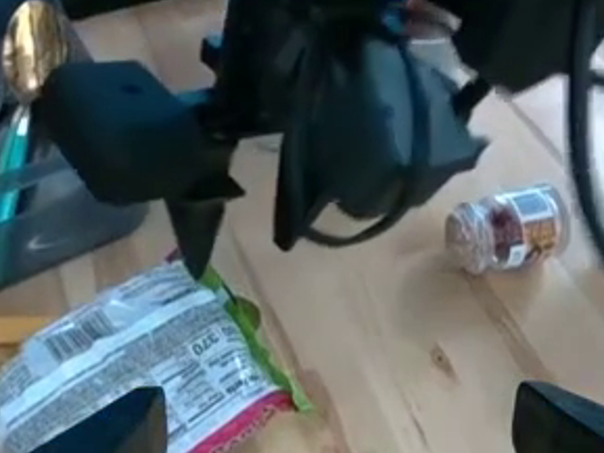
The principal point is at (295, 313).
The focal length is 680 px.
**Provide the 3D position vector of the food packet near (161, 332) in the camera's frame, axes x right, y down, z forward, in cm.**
-5.8, 1.1, 30.4

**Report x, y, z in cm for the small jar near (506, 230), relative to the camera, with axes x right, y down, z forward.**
11.1, -4.0, 35.2

